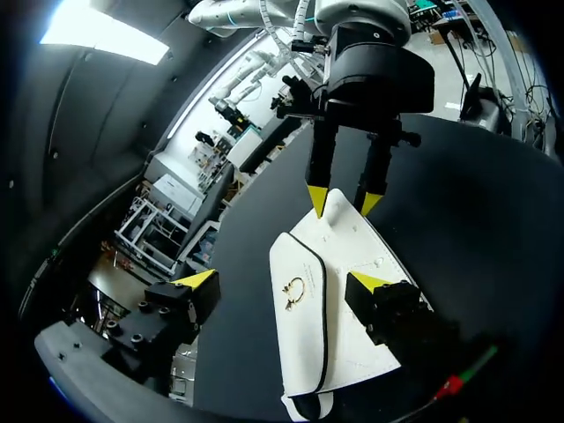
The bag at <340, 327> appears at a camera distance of 11.5 cm.
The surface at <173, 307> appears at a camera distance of 6.2 cm.
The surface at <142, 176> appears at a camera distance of 444.9 cm.
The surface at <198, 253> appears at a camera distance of 169.1 cm.
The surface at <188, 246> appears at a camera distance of 154.9 cm.
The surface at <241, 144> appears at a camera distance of 154.5 cm.
